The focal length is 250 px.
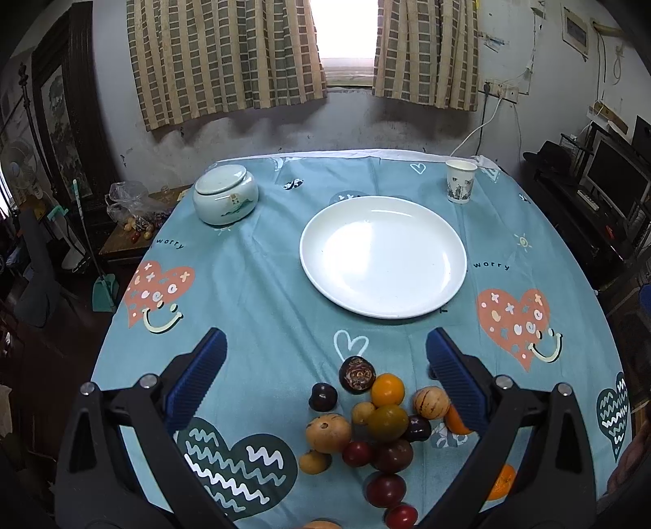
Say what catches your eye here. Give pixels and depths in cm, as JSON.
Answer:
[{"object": "white lidded ceramic jar", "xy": [224, 194], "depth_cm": 42.0}, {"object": "plastic bag", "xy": [134, 211], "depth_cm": 86.0}, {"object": "paper cup", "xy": [460, 180], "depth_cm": 44.6}, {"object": "empty white plate", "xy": [383, 254], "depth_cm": 38.7}]

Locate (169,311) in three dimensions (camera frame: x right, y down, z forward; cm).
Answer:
(-23.9, 8.1, 32.3)

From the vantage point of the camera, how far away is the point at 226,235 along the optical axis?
1.444 ft

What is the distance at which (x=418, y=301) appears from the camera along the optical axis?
318 mm

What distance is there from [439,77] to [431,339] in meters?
0.982

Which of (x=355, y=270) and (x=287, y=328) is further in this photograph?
(x=355, y=270)

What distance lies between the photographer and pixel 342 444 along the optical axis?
18.8cm

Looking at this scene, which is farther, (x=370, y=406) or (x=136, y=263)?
(x=136, y=263)

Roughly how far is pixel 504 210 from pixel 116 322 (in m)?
0.797

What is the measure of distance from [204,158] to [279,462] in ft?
4.236

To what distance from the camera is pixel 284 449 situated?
0.205 m

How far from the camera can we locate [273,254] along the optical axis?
1.309 ft

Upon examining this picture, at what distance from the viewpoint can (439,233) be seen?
0.394 meters

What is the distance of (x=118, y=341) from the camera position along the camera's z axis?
0.910ft

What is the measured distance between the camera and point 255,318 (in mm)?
320

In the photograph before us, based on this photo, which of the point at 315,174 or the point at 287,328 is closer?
the point at 287,328

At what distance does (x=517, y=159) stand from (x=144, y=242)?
1919 millimetres

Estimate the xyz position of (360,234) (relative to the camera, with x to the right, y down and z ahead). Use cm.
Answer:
(6.0, -3.9, 41.9)
